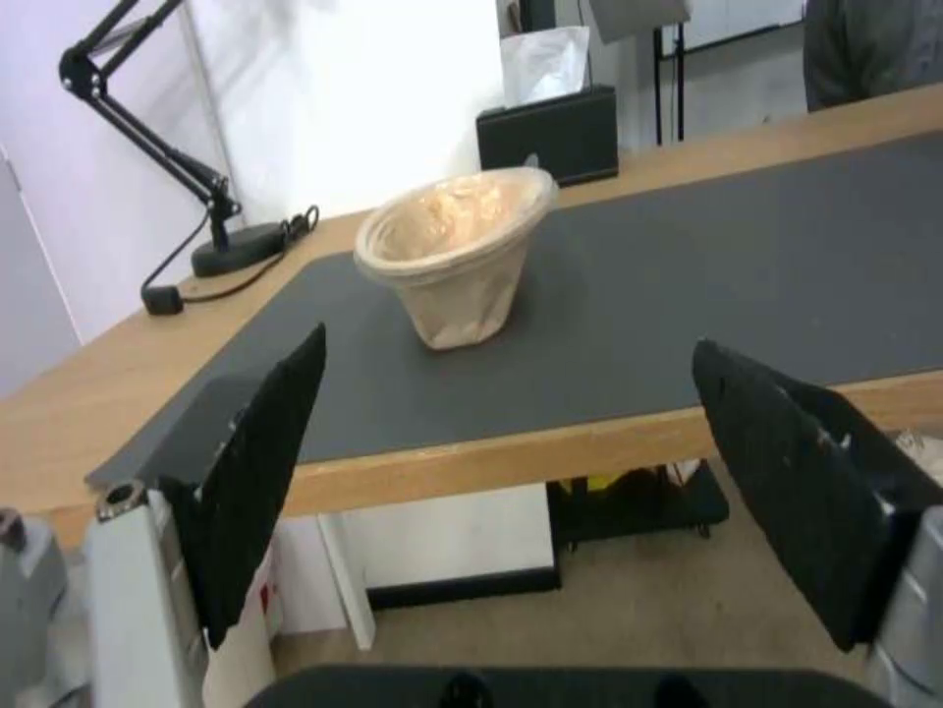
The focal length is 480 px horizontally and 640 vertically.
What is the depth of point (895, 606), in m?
0.072
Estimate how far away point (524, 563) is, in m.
1.183
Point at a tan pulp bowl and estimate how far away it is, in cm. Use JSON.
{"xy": [458, 251], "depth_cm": 28.5}
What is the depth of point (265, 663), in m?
1.058
